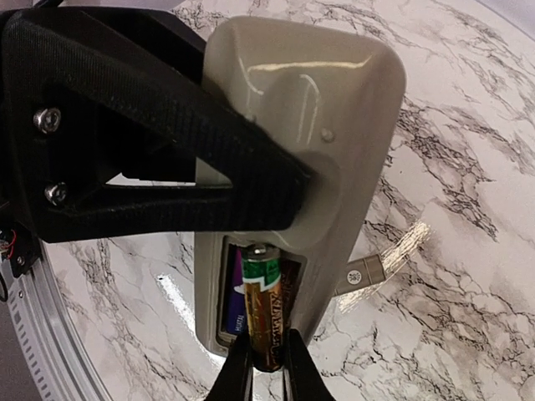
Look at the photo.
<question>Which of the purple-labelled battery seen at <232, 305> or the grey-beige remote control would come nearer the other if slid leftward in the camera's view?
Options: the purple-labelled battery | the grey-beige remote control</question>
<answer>the grey-beige remote control</answer>
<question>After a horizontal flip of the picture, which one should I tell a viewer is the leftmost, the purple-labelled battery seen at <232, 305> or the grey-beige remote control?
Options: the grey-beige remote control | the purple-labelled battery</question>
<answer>the grey-beige remote control</answer>
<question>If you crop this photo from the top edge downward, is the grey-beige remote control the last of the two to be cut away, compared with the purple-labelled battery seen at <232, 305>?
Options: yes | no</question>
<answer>no</answer>
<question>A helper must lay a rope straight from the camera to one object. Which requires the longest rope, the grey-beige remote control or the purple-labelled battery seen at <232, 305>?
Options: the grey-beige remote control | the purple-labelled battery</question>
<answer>the purple-labelled battery</answer>
